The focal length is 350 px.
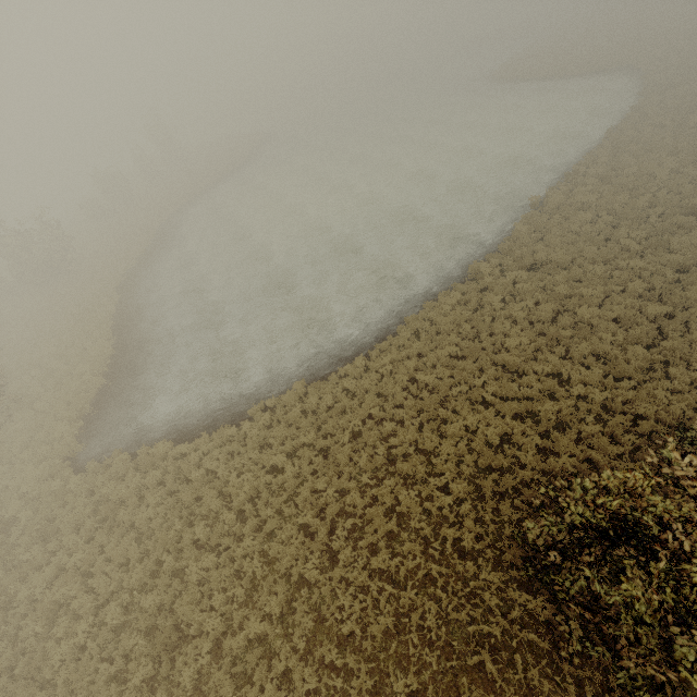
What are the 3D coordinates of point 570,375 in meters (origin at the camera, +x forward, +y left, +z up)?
(12.49, -7.94, -0.96)

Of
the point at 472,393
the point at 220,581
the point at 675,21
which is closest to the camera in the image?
the point at 220,581

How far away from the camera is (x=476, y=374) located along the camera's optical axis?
13.4 meters

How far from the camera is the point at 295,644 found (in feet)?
30.0

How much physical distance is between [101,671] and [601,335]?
19.2 metres

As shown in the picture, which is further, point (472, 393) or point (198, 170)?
point (198, 170)

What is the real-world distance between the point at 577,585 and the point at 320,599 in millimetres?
6566

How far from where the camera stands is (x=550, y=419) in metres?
11.6

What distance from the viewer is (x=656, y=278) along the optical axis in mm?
14156

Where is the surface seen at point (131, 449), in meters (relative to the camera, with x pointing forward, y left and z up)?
(15.52, 9.67, -4.48)

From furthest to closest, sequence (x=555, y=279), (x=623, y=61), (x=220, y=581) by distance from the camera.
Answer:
(x=623, y=61)
(x=555, y=279)
(x=220, y=581)

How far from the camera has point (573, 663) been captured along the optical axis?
713 centimetres

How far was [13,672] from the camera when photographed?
392 inches

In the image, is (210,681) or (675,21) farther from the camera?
(675,21)

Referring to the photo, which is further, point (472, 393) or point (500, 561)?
point (472, 393)

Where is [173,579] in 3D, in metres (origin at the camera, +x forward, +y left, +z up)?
(10.88, 5.45, -7.22)

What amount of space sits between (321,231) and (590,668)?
26.2 m

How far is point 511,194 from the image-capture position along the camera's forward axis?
76.4 ft
